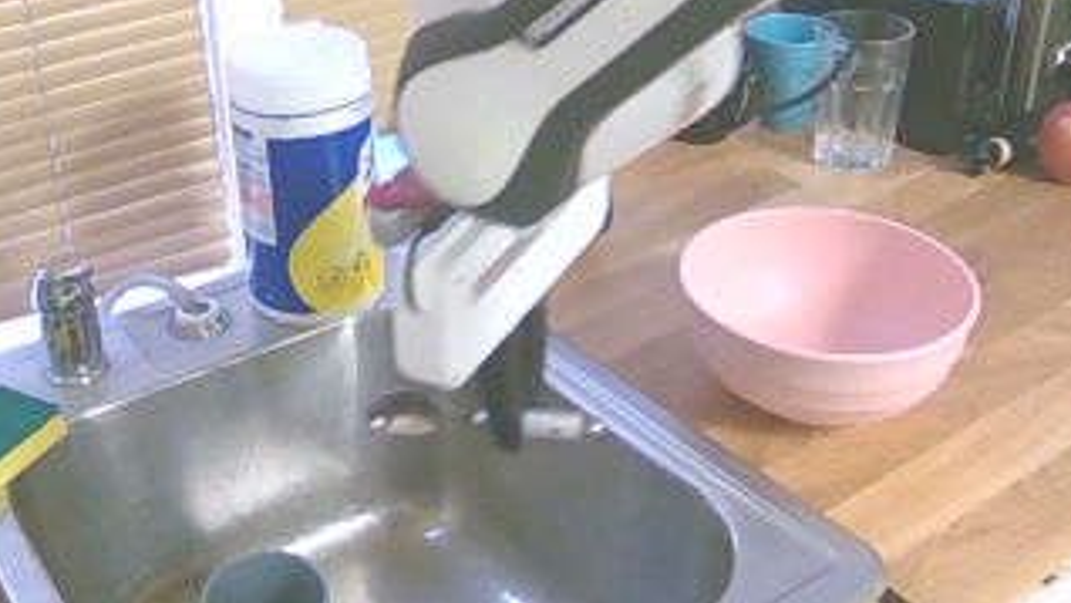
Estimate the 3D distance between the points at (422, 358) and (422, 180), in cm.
14.6
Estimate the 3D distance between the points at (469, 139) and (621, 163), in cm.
8.5
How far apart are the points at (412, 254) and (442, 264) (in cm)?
2.0
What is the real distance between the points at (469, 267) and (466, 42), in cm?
17.7
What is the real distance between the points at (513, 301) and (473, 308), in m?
0.047
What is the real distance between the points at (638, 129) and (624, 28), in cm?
10.3
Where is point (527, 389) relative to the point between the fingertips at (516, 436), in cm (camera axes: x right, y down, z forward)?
0.4, -3.5, -2.4
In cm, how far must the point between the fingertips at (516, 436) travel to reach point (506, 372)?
6.7
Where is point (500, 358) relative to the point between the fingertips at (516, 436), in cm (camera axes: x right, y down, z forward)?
-1.5, -5.7, -4.8
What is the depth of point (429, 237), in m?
0.705
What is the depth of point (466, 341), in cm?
72.9
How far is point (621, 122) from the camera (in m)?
0.606
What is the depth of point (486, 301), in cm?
74.2
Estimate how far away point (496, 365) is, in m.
0.799
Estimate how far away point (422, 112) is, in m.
0.598
